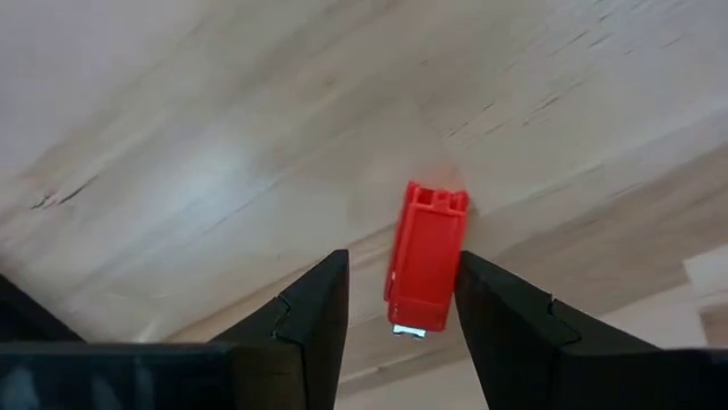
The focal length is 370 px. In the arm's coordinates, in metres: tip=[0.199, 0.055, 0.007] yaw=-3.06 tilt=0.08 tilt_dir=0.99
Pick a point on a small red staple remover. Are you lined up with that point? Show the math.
Small red staple remover: pixel (430, 229)
Going straight down, the gripper lands at: (400, 272)
Gap right in the image ≈ 0.007 m
Gap up in the image ≈ 0.015 m
Image right, in the arm's axes = (cos(yaw), sin(yaw)) = (cos(-3.06), sin(-3.06)) = (-0.997, -0.082)
Image up, in the arm's axes = (-sin(yaw), cos(yaw)) = (0.082, -0.997)
Move = gap right × image right + gap up × image up = 0.007 × (-0.997, -0.082) + 0.015 × (0.082, -0.997) = (-0.006, -0.016) m
Goal = tip + move = (0.199, 0.055) + (-0.006, -0.016) = (0.193, 0.039) m
Length of the move = √((-0.006)² + (-0.016)²) = 0.017 m
Lined up (within 0.02 m)? 0.017 < 0.02, so yes
